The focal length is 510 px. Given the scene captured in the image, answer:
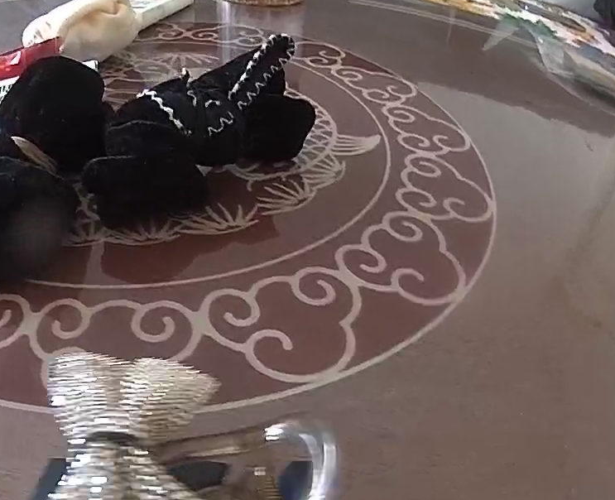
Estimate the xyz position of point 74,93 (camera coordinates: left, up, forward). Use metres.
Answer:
(0.094, 0.071, 0.194)

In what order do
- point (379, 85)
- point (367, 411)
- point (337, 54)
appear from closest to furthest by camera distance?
point (367, 411), point (379, 85), point (337, 54)

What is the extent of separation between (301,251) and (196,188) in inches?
1.82

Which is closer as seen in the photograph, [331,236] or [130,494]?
[130,494]

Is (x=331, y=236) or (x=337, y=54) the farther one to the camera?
(x=337, y=54)

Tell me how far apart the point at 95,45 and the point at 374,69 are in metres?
0.180

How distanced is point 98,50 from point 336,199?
0.179 metres

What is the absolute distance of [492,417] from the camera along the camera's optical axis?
155 mm

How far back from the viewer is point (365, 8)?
45.2cm

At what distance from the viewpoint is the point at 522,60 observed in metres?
0.428

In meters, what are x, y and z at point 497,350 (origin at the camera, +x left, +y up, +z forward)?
(-0.071, -0.033, 0.176)

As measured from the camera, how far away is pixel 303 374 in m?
0.156

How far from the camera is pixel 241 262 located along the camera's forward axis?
18.7 cm

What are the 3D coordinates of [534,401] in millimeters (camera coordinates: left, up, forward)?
(-83, -48, 162)

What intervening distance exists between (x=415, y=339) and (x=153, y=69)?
23.4 centimetres

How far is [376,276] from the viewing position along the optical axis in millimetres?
191

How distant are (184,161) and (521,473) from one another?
0.158m

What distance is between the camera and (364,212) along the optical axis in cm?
21.8

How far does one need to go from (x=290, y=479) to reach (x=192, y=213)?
12.0cm

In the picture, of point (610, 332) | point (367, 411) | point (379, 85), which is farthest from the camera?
point (379, 85)

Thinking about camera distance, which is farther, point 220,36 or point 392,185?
point 220,36

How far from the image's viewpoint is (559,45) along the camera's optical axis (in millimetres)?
463

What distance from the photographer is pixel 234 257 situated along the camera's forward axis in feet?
0.616
